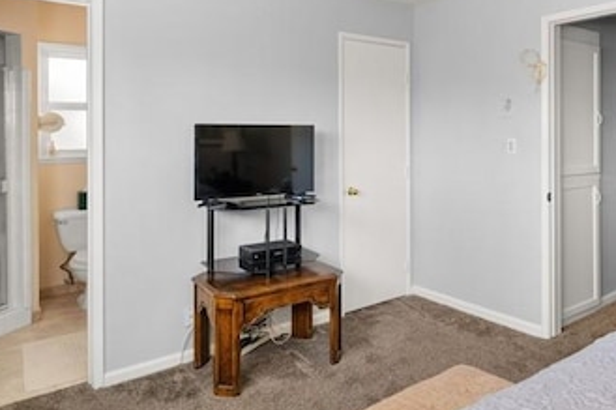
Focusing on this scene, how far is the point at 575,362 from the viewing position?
1.54 meters

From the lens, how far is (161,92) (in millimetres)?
3201

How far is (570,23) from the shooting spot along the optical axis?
3.20 meters

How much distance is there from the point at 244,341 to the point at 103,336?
0.79 metres

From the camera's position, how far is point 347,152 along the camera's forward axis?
393cm

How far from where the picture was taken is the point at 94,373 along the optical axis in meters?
3.17

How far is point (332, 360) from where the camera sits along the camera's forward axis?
3230mm

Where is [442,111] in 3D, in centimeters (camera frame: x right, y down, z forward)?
(106, -73, 400)

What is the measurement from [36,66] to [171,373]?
2.65m

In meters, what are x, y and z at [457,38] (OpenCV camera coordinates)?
(1.14, -1.27, 3.83)

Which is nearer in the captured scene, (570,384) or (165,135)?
(570,384)

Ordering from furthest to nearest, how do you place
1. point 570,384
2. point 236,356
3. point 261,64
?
point 261,64
point 236,356
point 570,384

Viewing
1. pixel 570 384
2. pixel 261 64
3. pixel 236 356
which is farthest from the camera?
pixel 261 64

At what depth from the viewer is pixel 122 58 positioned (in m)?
3.07

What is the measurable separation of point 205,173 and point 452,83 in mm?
1978

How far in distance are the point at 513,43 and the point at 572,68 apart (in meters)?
0.52

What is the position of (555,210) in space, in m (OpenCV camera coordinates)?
(1.65, 0.04, 3.32)

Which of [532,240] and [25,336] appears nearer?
[532,240]

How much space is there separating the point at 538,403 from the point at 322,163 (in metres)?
2.70

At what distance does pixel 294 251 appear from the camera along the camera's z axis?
3263 mm

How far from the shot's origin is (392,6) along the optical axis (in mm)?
4065

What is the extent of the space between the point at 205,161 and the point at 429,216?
1.93 metres
